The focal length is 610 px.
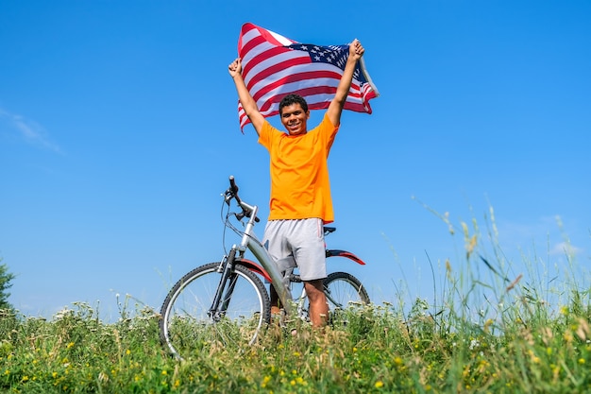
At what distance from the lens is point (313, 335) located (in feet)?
17.6

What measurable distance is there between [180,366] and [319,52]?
4837 millimetres

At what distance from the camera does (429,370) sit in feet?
13.2

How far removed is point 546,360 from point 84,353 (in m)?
4.77

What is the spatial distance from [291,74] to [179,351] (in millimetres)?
4098

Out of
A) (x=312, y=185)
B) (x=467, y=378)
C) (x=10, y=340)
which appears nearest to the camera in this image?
(x=467, y=378)

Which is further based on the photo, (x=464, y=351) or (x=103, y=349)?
(x=103, y=349)

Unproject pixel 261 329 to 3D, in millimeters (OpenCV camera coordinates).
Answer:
(-327, 1256, 5773)

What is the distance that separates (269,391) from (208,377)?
0.66m

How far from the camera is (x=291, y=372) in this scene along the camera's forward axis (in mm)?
4352

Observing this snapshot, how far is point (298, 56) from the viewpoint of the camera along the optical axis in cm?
814

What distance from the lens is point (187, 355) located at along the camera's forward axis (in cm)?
482

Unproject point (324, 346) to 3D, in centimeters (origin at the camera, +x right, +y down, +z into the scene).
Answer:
(21, 109, 445)

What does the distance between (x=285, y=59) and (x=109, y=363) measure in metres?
4.54

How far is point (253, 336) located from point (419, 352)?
151 cm

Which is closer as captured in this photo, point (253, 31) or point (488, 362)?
point (488, 362)

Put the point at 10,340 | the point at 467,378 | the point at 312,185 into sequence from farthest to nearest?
1. the point at 10,340
2. the point at 312,185
3. the point at 467,378

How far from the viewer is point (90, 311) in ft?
24.5

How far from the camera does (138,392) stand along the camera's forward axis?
4.39m

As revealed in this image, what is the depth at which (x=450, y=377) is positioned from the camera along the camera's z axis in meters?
3.48

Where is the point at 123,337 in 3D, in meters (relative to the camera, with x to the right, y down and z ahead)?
(-1.88, 1.54, 6.63)

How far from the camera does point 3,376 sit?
18.7ft

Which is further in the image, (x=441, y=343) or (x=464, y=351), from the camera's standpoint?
(x=441, y=343)
